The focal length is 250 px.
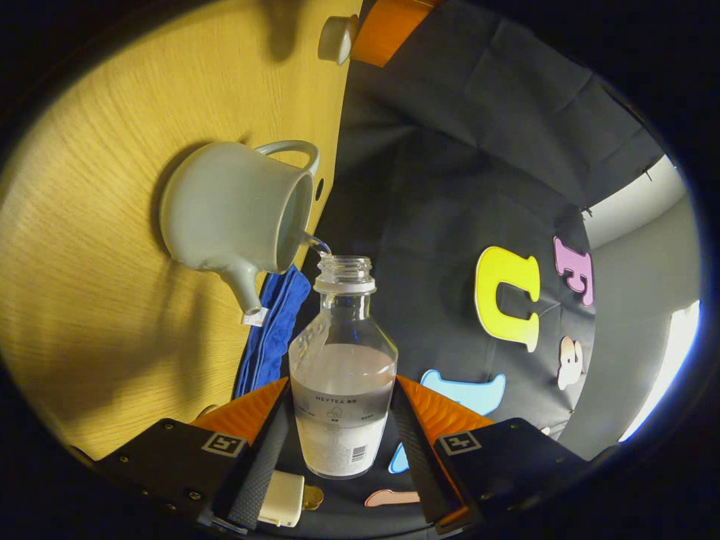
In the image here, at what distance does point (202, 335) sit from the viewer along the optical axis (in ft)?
0.591

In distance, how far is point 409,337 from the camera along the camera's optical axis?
524mm

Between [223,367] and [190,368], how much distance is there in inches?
3.33

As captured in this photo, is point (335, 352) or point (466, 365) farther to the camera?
point (466, 365)

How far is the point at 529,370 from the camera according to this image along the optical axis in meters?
0.531

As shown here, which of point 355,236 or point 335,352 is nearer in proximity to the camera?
point 335,352

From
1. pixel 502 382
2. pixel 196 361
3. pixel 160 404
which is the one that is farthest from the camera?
pixel 502 382

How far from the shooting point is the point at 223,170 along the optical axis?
0.084 m

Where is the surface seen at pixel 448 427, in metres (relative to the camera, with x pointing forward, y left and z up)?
(0.071, -0.037, -0.070)

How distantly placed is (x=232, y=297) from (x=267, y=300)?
0.288 ft

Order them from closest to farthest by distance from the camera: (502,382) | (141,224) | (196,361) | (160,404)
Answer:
(141,224) < (160,404) < (196,361) < (502,382)

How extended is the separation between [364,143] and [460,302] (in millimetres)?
546

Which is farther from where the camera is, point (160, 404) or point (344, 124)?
point (344, 124)

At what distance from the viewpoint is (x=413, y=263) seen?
0.596 meters

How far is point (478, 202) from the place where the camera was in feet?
2.104

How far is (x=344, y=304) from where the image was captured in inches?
4.08

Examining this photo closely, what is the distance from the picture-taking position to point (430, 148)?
0.592 m

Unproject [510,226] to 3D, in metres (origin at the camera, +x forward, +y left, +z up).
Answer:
(0.660, -0.492, 0.164)

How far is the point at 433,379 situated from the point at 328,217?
0.532 meters

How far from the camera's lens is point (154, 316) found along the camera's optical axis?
0.355ft

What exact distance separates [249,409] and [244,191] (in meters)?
0.108

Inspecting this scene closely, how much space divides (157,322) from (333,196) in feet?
1.860

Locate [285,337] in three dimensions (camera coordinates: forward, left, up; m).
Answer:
(0.400, 0.133, -0.138)
